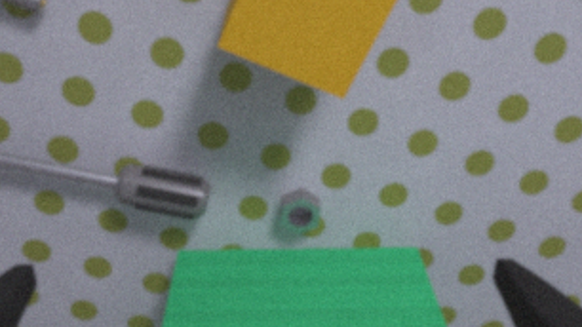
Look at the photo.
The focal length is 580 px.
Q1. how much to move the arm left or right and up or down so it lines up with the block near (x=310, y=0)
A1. 0.016 m to the right / 0.035 m up

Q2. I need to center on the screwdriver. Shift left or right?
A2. left

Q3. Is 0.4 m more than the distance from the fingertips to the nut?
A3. yes

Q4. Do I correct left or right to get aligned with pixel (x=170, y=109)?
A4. left

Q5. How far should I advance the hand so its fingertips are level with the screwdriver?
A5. about 0.132 m

